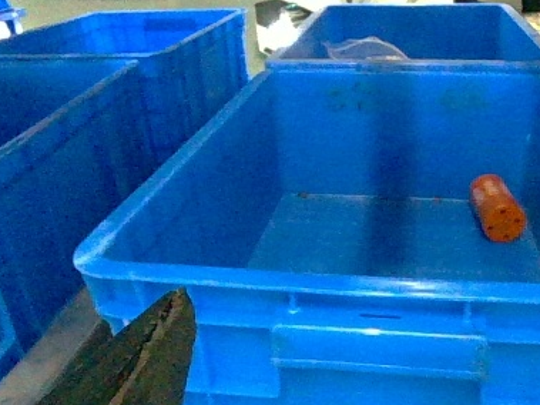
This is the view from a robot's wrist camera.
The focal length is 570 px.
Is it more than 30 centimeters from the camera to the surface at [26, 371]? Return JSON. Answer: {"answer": true}
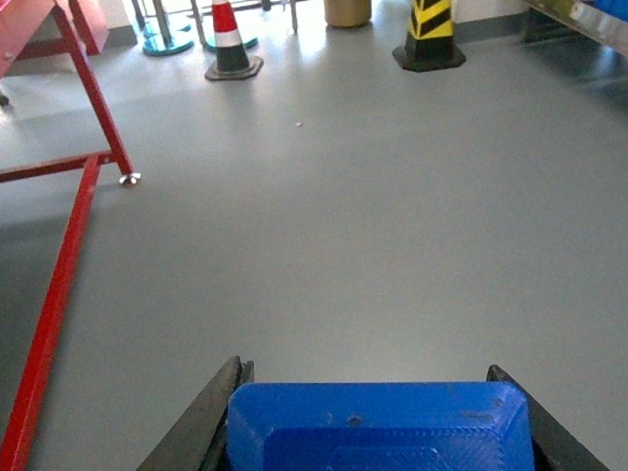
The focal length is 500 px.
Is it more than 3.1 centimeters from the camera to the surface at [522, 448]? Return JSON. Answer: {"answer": true}
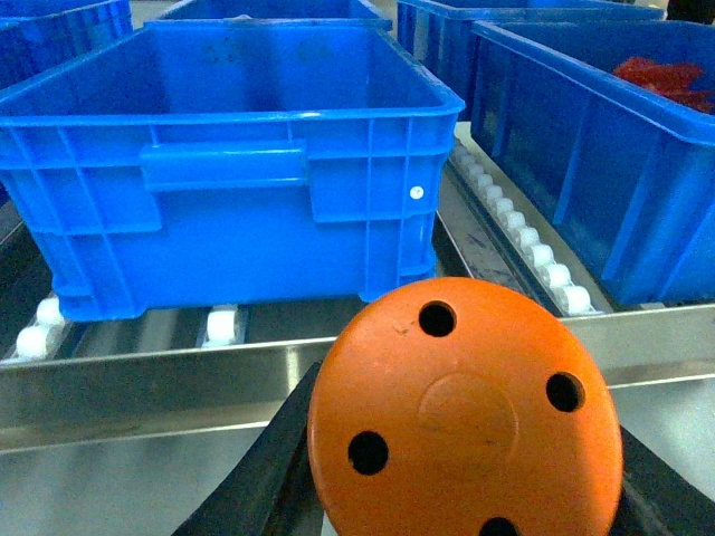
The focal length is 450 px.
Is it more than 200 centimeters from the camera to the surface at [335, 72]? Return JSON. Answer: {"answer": false}
